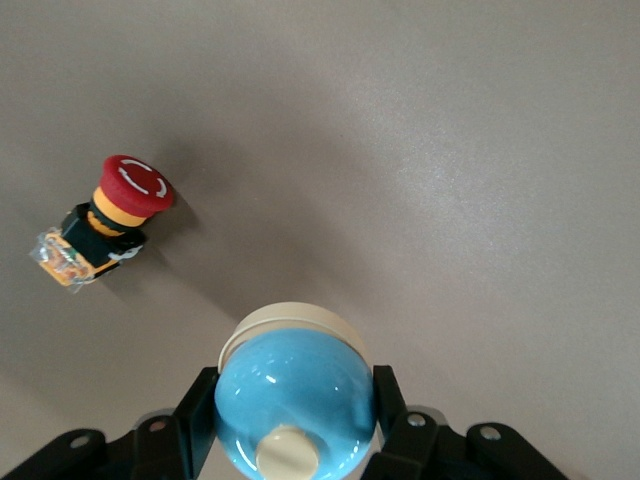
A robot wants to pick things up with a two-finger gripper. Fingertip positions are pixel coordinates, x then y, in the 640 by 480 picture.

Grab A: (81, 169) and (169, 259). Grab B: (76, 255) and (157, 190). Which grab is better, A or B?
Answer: A

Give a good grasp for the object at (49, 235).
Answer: [[76, 187], [154, 263]]

